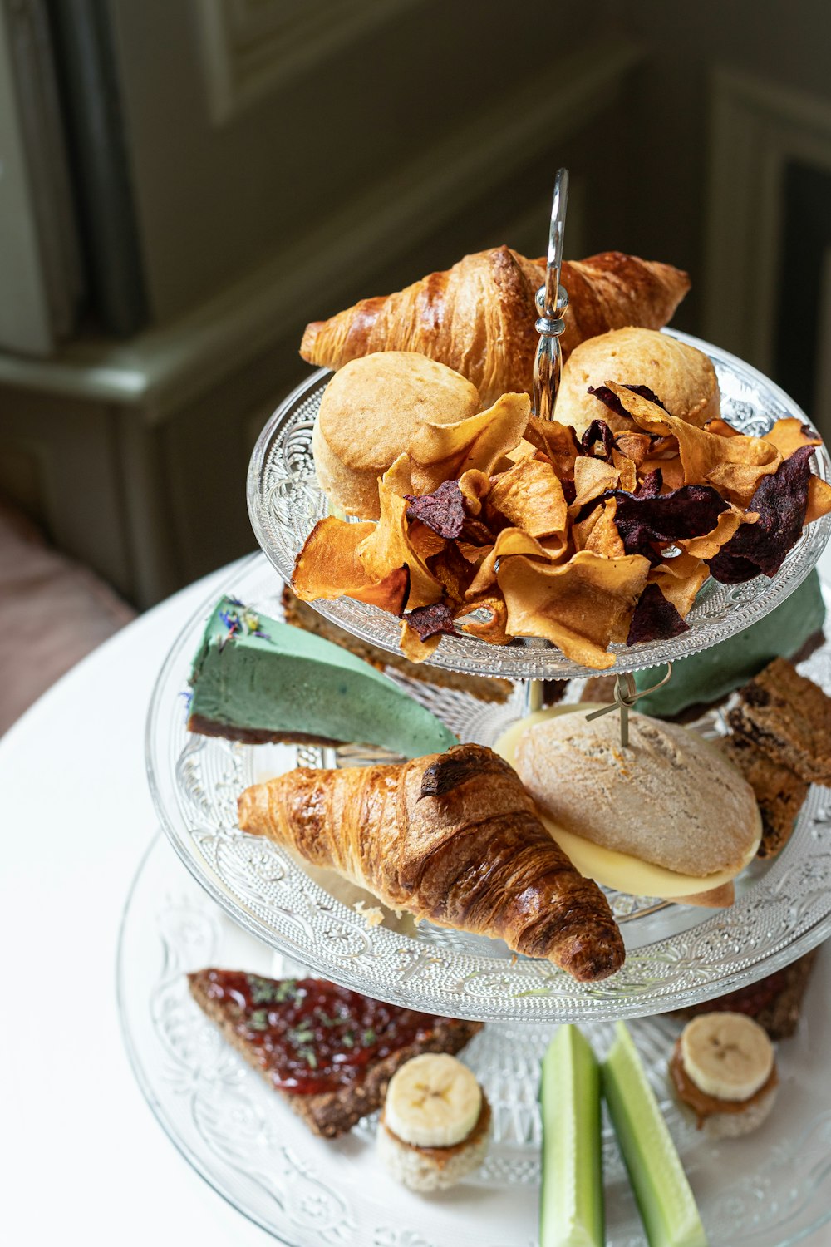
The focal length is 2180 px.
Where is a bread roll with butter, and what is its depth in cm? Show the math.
Pixel: (641, 792)
Endpoints: (517, 740), (756, 845)
Apparent span = sqrt((756 - 517)^2 + (845 - 740)^2) = 261 px
Physical span ≈ 8.6 cm
Depth = focal length * physical span / apparent span = 2180 * 8.6 / 261 = 71.8 cm
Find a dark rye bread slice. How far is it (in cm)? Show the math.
Pixel: (346, 1096)
Endpoints: (196, 1002), (457, 1052)
Apparent span = sqrt((457 - 196)^2 + (1052 - 1002)^2) = 266 px
Physical span ≈ 9.7 cm
Depth = focal length * physical span / apparent span = 2180 * 9.7 / 266 = 79.5 cm
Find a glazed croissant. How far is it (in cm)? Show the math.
Pixel: (445, 850)
Endpoints: (254, 786), (617, 928)
Apparent span = sqrt((617 - 254)^2 + (928 - 786)^2) = 390 px
Physical span ≈ 12.3 cm
Depth = focal length * physical span / apparent span = 2180 * 12.3 / 390 = 68.8 cm
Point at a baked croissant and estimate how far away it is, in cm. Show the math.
Pixel: (499, 314)
Endpoints: (301, 344), (689, 284)
Apparent span = sqrt((689 - 301)^2 + (344 - 284)^2) = 393 px
Physical span ≈ 12.7 cm
Depth = focal length * physical span / apparent span = 2180 * 12.7 / 393 = 70.4 cm
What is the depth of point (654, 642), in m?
0.64
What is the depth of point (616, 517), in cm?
62.2
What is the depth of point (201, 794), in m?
0.78
